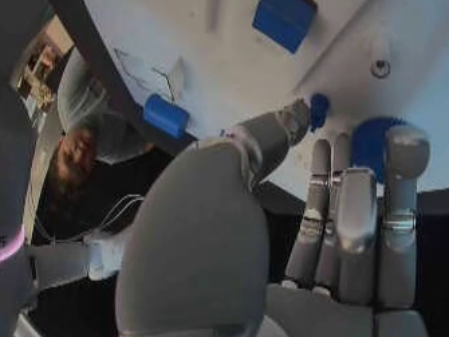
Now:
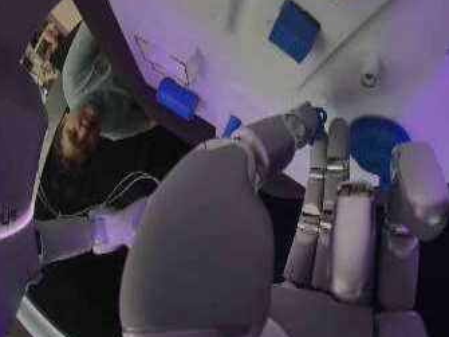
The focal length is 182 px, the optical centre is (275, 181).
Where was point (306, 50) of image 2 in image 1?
[301, 36]
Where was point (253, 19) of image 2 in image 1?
[237, 11]
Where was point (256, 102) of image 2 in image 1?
[248, 113]
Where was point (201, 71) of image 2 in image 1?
[187, 83]
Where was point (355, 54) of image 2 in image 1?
[361, 41]
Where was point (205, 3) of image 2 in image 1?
[182, 0]
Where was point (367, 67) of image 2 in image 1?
[378, 53]
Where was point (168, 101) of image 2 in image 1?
[156, 119]
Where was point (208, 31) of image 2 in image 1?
[189, 34]
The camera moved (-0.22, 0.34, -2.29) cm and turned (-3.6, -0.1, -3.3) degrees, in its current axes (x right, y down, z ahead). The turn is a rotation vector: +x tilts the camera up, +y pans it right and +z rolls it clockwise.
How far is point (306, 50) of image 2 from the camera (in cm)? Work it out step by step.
Match in image 1: (301, 36)
Lens distortion: too large to triangulate
Estimated depth ≈ 8.3 cm
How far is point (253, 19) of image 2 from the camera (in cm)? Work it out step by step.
Match in image 1: (237, 11)
Lens distortion: too large to triangulate
Estimated depth ≈ 10.2 cm
